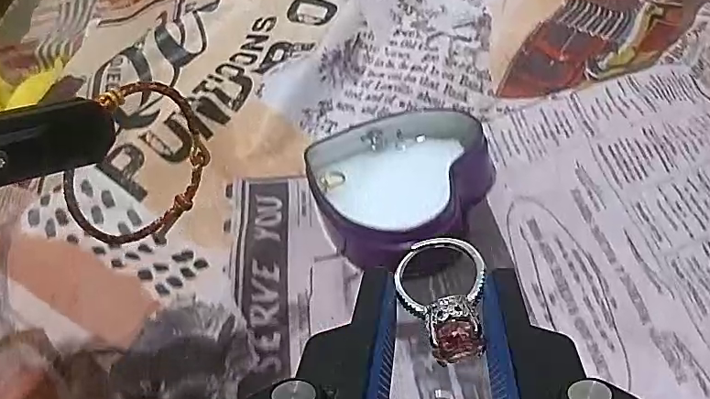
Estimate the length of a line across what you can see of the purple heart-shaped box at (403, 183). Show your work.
Real size ≈ 9.4 cm
Edge pixels: (322, 217), (487, 150)
Size in the image = √((487 − 322)² + (217 − 150)²) = 178 px
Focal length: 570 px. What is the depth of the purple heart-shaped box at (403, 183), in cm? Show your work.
Depth = focal length × real size ÷ size in the image = 570 × 9.4 ÷ 178 = 30.1 cm
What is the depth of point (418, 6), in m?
0.428
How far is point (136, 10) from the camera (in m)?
0.604
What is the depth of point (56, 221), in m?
0.270
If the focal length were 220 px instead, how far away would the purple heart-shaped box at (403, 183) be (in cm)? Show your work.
Depth = focal length × real size ÷ size in the image = 220 × 9.4 ÷ 178 = 11.6 cm
